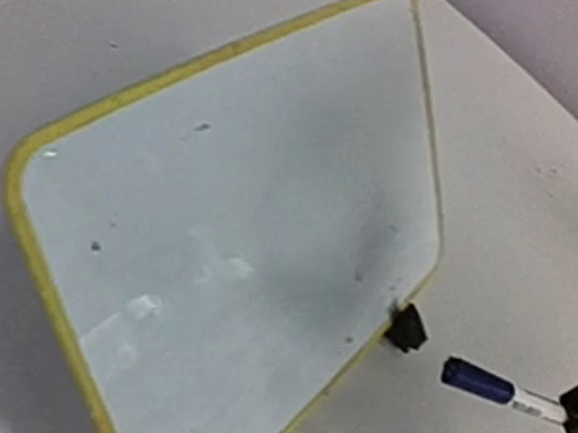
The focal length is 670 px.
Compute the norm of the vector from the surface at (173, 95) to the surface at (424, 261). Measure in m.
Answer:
0.260
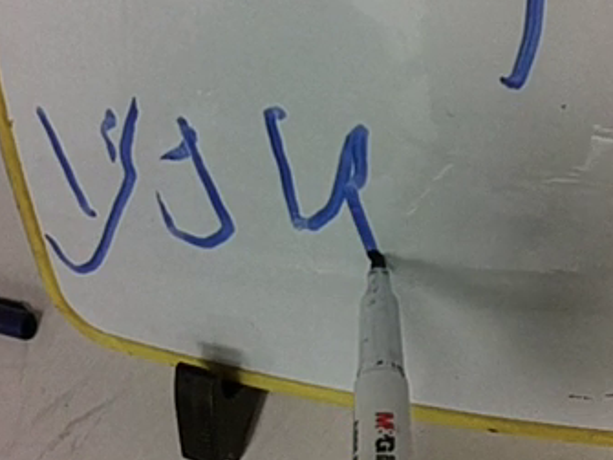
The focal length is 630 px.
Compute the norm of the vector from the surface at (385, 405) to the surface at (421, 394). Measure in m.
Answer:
0.061
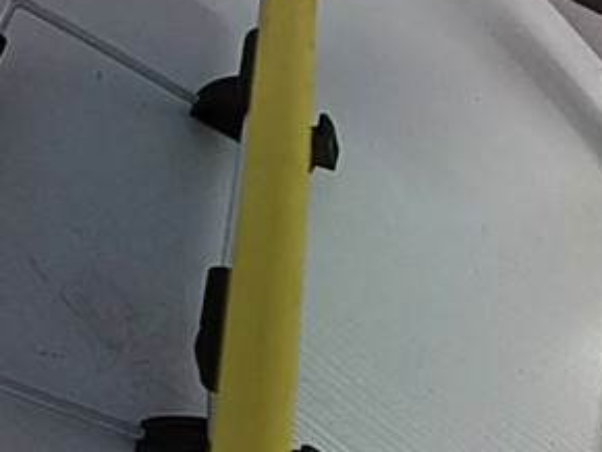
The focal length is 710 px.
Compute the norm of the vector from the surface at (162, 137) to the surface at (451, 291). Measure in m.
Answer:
0.179
